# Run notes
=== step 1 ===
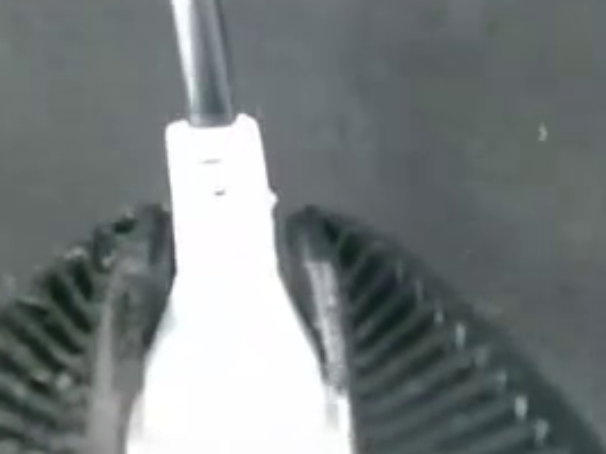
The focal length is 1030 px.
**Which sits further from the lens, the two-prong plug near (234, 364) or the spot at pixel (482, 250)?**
The spot at pixel (482, 250).

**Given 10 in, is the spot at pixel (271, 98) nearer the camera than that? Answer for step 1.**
Yes.

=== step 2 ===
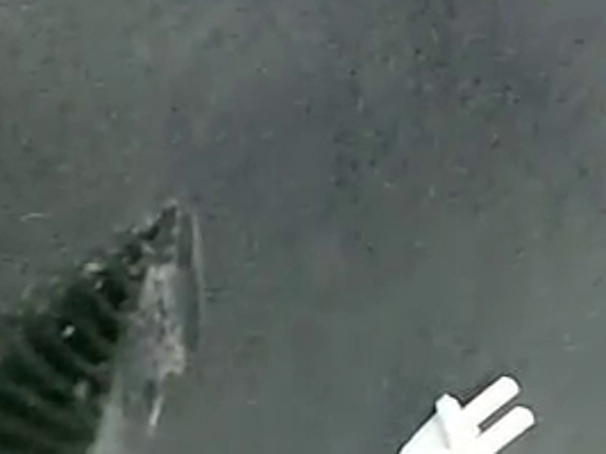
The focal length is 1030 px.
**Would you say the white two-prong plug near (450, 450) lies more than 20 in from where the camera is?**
No.

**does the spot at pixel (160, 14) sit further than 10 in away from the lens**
No.

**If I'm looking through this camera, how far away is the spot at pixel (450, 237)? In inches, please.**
9.7 in.

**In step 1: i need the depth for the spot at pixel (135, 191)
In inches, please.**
6.3 in.

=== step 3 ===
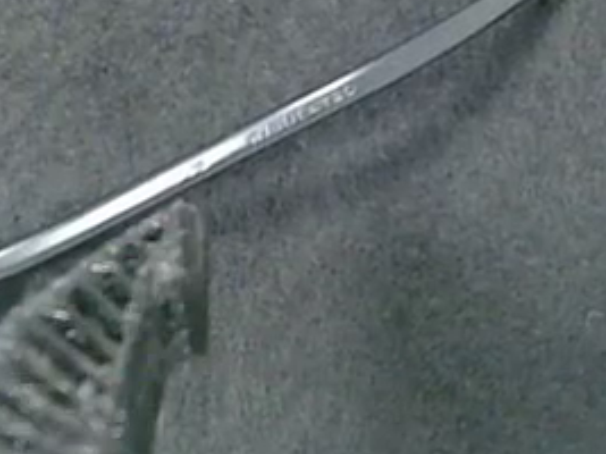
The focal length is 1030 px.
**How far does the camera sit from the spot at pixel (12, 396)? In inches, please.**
4.0 in.

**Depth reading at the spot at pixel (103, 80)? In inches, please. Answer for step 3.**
7.0 in.

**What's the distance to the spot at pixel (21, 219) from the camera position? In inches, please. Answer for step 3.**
6.9 in.

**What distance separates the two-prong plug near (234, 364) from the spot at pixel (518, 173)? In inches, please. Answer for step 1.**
2.2 in.

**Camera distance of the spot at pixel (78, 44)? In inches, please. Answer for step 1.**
5.8 in.

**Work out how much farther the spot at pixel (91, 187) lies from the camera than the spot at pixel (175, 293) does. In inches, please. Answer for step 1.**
1.7 in.

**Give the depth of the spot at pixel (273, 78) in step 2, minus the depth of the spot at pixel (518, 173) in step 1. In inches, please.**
2.1 in.

